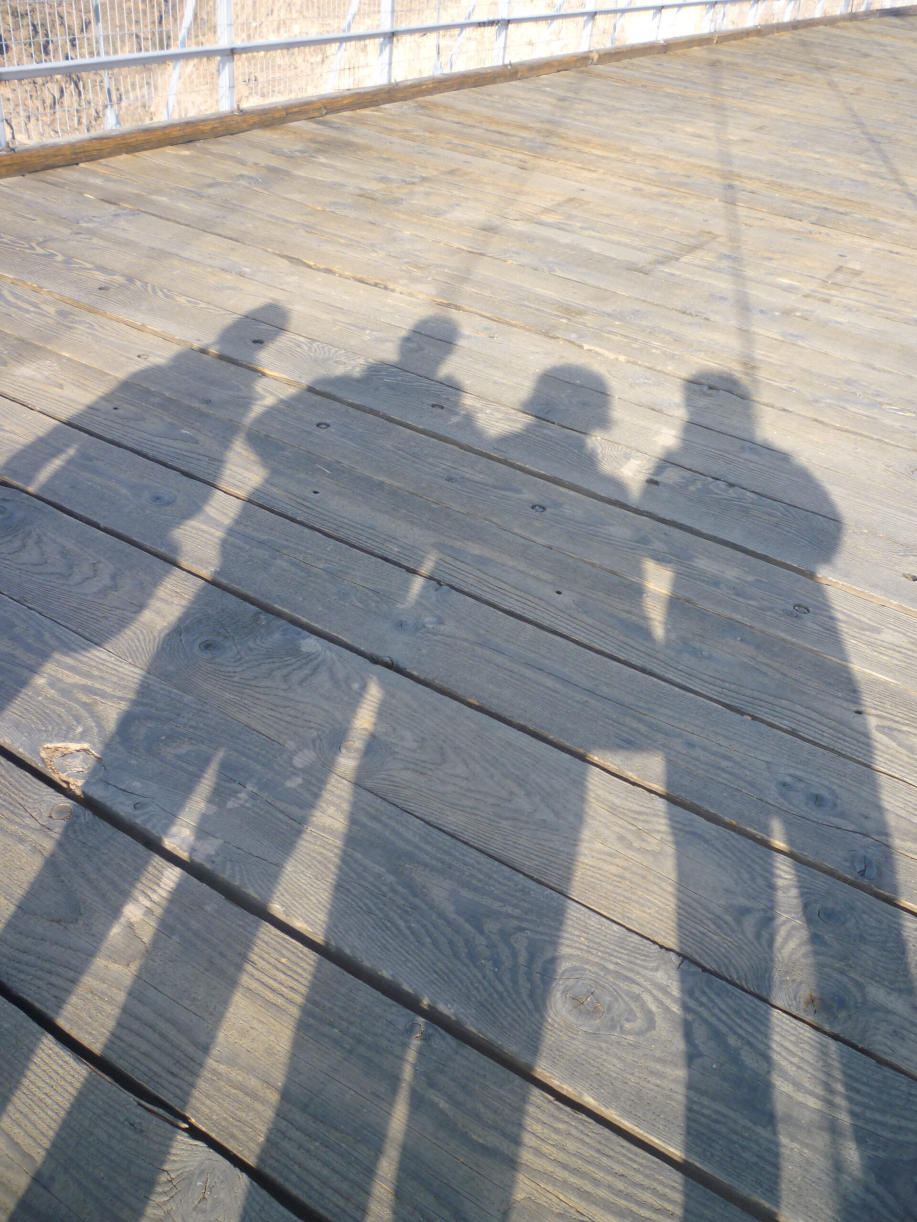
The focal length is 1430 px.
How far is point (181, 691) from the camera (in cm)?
127.5
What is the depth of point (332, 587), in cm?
140.3
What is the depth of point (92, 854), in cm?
113.7
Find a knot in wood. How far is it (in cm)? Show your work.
Position in the image: (599, 1006)
Edge pixels: (553, 991), (654, 1023)
Span in pixels = √((654 − 553)² + (1023 − 991)²) = 106 px
Actual span ≈ 8.0 cm
Depth = focal length × actual span / span in pixels = 1430 × 8.0 / 106 = 107.9 cm
